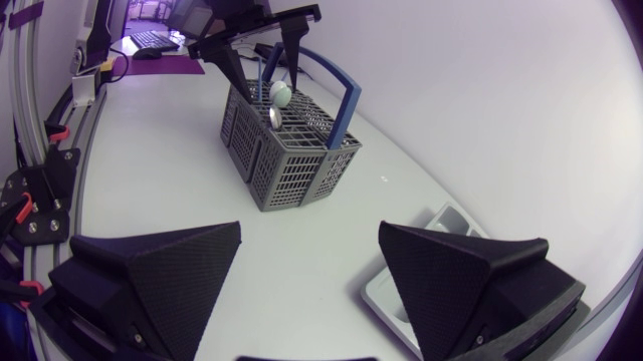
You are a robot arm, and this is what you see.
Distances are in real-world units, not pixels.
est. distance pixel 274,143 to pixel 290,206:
115 millimeters
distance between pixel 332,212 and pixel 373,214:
92 millimeters
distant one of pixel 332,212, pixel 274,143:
pixel 332,212
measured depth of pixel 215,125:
458 millimeters
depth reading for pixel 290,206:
353 millimeters
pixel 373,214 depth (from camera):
425 millimeters
